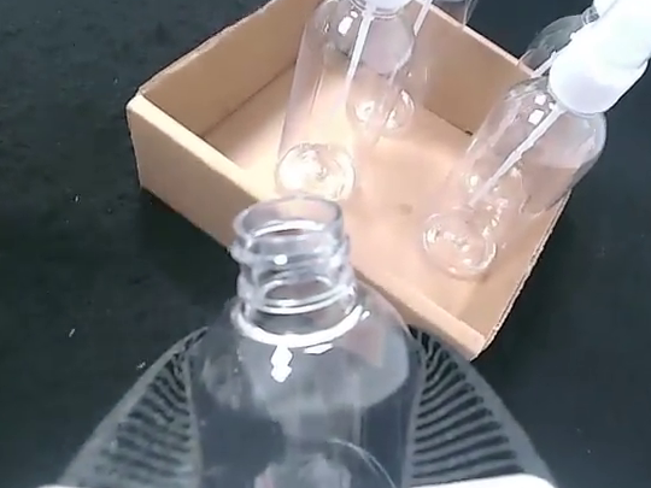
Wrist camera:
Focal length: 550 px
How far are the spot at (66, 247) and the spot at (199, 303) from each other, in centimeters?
It comes to 5.6 centimeters.
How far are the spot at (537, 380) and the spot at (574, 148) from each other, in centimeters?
It comes to 10.3 centimeters.
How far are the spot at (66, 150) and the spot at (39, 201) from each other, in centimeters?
It comes to 2.7 centimeters.
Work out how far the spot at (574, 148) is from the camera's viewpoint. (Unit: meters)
0.188 meters.
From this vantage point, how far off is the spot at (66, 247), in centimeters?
Depth: 22.0 centimeters.
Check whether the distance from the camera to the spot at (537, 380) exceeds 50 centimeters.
nope
